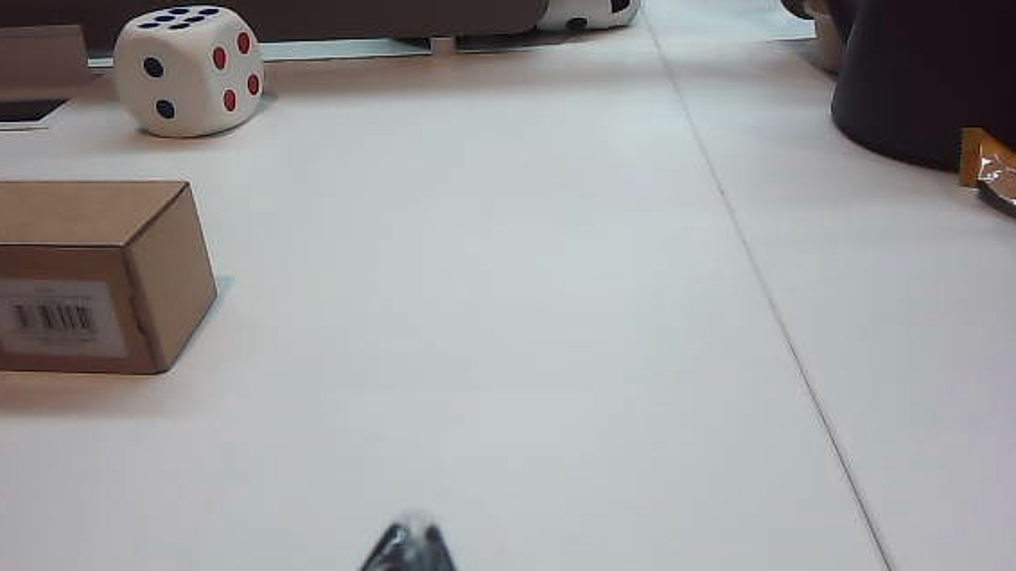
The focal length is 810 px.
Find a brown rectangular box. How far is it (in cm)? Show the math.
Location: (31, 275)
Endpoints: (60, 182), (60, 370)
Size in the image = 370 − 182 = 188 px
Real size ≈ 9.0 cm
Depth = focal length × real size / size in the image = 810 × 9.0 / 188 = 38.8 cm
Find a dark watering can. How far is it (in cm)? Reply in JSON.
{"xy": [948, 36], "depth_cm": 47.7}
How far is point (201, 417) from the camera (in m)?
0.344
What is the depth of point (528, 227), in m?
0.470
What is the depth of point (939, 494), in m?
0.288
